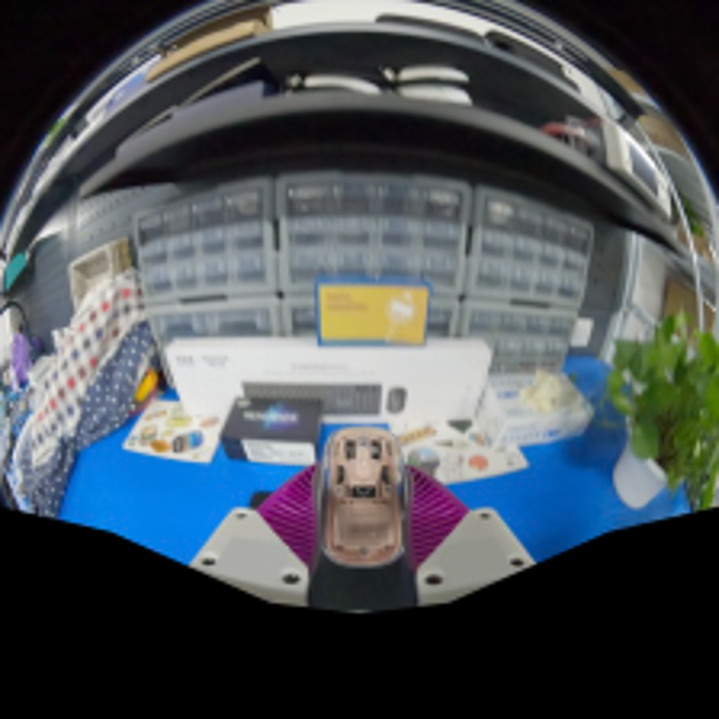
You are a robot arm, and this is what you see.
How far does the blue mat located at (146, 499) sit from the yellow box located at (373, 312)?

17.6 in

How far does the white board located at (322, 380) sit from point (226, 338)?

7.6 in

How far does point (184, 203) sit from point (316, 210)?

8.9 in

